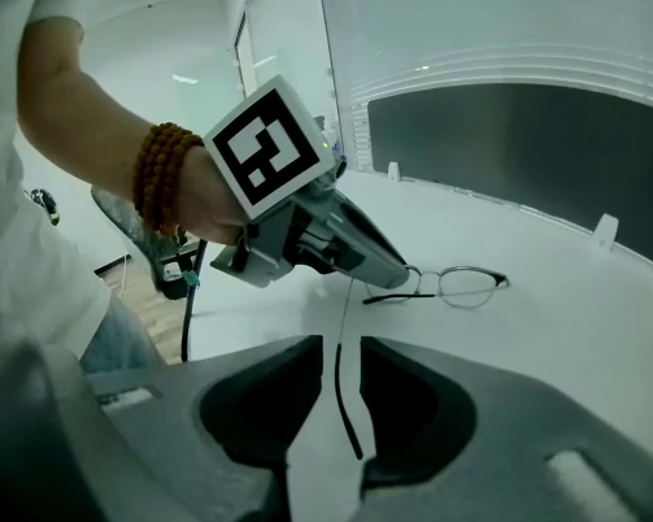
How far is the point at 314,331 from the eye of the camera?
7.75 inches

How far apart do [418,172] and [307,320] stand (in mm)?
492

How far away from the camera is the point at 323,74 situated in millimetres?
592

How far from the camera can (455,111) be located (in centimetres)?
29.8

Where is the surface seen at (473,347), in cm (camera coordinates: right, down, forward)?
(13.0, 8.2, 14.5)

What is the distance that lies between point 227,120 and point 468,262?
29.7 centimetres

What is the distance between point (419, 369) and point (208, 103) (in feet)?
9.164

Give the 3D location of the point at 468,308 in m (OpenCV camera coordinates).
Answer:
(0.148, 0.054, 0.177)

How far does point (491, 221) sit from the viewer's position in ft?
0.927

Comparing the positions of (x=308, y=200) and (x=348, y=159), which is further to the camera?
(x=348, y=159)

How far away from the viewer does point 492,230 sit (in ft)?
0.866

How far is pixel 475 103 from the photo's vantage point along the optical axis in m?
0.252

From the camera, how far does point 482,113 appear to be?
254 mm

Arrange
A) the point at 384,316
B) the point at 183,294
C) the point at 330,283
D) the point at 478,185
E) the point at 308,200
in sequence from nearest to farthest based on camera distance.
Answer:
the point at 308,200, the point at 384,316, the point at 330,283, the point at 478,185, the point at 183,294

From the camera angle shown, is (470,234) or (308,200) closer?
(308,200)

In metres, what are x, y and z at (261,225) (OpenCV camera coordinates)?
(-0.042, -0.022, 0.121)

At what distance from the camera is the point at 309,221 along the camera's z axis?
0.133 metres

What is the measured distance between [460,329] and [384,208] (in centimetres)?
30.1

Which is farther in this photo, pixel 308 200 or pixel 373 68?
pixel 373 68

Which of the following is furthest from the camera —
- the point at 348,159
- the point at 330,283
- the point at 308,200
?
the point at 348,159

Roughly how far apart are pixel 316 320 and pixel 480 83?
507 millimetres

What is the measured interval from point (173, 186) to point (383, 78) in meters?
0.628

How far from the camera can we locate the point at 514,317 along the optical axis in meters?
0.150
